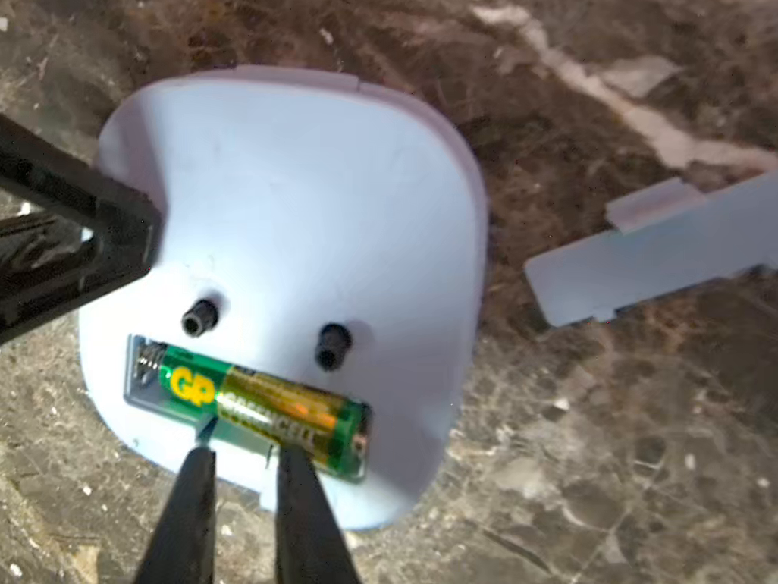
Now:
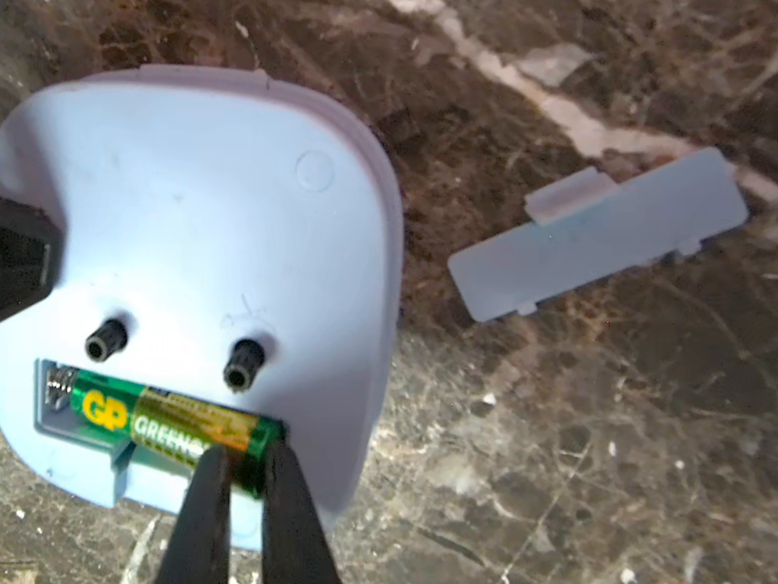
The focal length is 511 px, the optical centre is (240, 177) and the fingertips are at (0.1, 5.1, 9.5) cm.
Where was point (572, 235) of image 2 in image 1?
[654, 244]
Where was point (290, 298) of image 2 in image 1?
[379, 286]
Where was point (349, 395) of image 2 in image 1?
[433, 386]
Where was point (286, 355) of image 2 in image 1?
[373, 341]
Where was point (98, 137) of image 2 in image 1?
[201, 129]
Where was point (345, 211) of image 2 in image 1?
[438, 206]
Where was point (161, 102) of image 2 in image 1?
[263, 98]
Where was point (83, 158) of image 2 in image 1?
[186, 149]
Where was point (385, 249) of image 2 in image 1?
[475, 244]
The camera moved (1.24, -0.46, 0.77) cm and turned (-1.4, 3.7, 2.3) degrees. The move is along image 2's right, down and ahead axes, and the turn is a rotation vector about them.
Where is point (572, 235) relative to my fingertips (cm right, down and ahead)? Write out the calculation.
Same point in image 1: (654, 244)
Lens distortion: small
With the camera's turn undone = (654, 244) rotated by (1.4, -3.7, -2.3) degrees = (603, 213)
Shift in x = 603 - 572 = 31 px
Pixels from centre = 603 - 240 = 363 px
Depth = (focal length * move right - pixels from centre * move ahead) / shift = (511 * 1.24 - 363 * 0.77) / 31 = (633.64 - 279.51) / 31 = 354.13 / 31 = 11.4 cm
Right of the camera = (x - centre x) * depth / focal length = (572 - 240) * 11.4 / 511 = 7.4 cm
Down from the camera = (y - centre y) * depth / focal length = (235 - 177) * 11.4 / 511 = 1.3 cm
From the fingertips = (right, down, depth) - fingertips = (7.4, 1.3, 11.4) - (0.1, 5.1, 9.5) = (7.3, -3.8, 1.9) cm
Between the fingers? no
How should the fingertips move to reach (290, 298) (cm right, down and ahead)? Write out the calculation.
Same point in image 1: (379, 286)
Lens distortion: small
With the camera's turn undone = (379, 286) rotated by (1.4, -3.7, -2.3) degrees = (347, 267)
Shift in x = 347 - 290 = 57 px
Pixels from centre = 347 - 240 = 107 px
Depth = (focal length * move right - pixels from centre * move ahead) / shift = (511 * 1.24 - 107 * 0.77) / 57 = (633.64 - 82.39) / 57 = 551.25 / 57 = 9.7 cm
Right of the camera ≈ 0.9 cm
Down from the camera ≈ 2.1 cm
From the fingertips = (right, down, depth) - fingertips = (0.9, 2.1, 9.7) - (0.1, 5.1, 9.5) = (0.8, -3.0, 0.2) cm
Between the fingers? no
